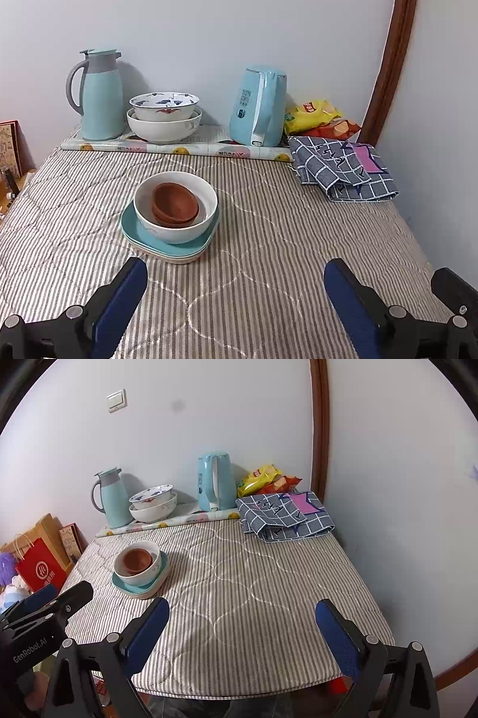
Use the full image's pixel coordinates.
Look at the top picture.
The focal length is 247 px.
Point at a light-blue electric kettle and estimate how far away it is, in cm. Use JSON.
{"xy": [260, 107], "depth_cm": 52.1}
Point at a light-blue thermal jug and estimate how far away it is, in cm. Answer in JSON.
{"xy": [99, 94], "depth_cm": 51.0}
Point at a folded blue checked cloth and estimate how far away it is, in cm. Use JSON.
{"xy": [343, 166], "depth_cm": 56.8}
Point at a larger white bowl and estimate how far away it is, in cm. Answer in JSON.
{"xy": [163, 127], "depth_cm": 52.5}
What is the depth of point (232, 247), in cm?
38.8
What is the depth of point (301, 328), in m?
0.293
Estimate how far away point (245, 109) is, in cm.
58.8
